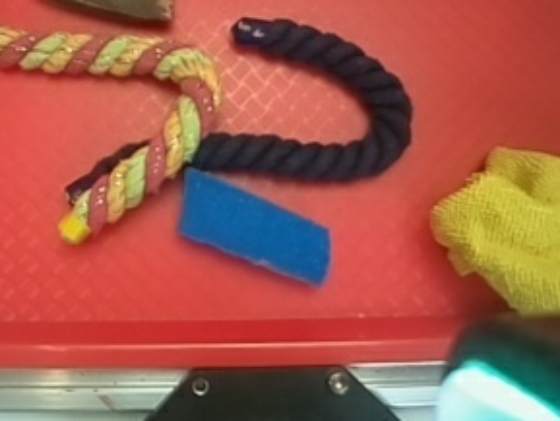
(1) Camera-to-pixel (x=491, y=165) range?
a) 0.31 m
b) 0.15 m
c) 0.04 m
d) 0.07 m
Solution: a
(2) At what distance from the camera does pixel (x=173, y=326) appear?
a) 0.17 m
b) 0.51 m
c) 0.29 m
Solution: c
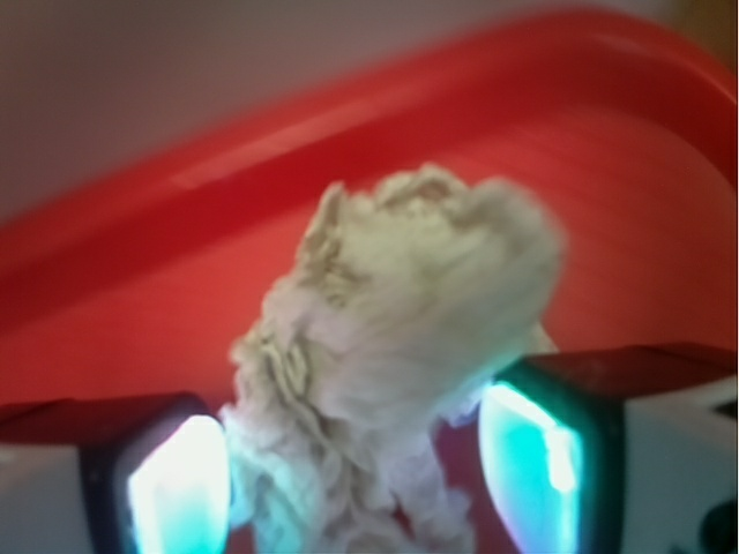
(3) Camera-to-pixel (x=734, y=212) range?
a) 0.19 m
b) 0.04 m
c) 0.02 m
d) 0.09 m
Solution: d
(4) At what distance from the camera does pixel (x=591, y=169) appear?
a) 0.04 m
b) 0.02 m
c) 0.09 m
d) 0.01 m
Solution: c
